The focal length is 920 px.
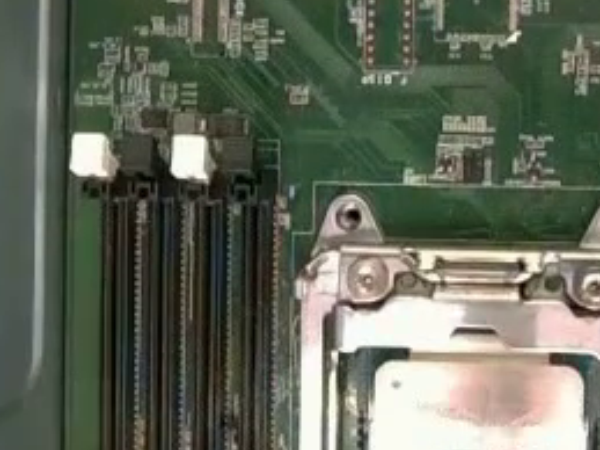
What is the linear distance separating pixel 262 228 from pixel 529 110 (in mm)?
61

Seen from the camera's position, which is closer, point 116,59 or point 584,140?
point 584,140

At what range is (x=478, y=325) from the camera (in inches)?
7.29

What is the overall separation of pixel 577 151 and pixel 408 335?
0.051 m

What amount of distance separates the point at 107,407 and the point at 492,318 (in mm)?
85

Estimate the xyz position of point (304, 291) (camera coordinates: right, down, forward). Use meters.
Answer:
(0.002, 0.013, 0.195)

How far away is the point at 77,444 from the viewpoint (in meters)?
0.212

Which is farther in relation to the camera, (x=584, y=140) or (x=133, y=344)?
(x=133, y=344)

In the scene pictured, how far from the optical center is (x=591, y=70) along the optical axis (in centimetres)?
18.2

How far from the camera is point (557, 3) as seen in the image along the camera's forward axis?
0.599 ft

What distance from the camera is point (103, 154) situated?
0.617 feet

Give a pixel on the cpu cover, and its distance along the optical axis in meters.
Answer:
[318,360], 0.198 meters

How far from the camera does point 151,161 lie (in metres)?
0.186

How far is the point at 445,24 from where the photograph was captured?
188mm

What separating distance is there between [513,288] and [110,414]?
3.56 inches

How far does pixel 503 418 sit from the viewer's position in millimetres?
184

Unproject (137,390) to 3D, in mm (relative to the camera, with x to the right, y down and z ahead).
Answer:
(-34, 35, 208)
